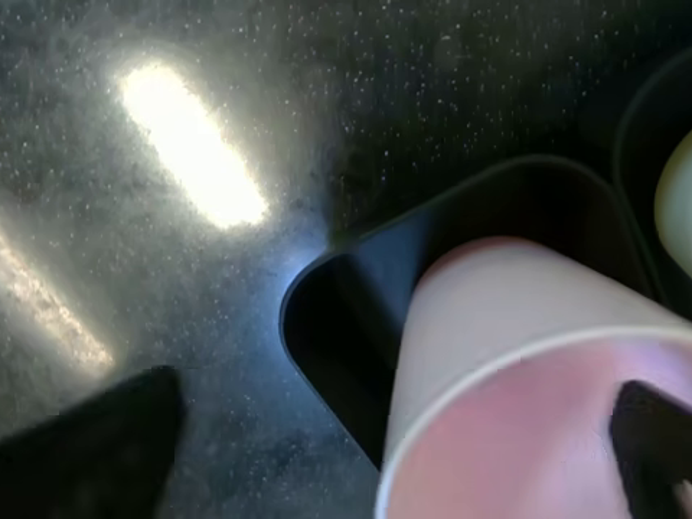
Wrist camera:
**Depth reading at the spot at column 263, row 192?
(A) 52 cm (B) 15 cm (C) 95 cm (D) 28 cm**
B

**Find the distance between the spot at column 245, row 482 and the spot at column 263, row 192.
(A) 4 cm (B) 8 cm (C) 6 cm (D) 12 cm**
D

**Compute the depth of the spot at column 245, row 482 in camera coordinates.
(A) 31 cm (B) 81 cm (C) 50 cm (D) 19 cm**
D

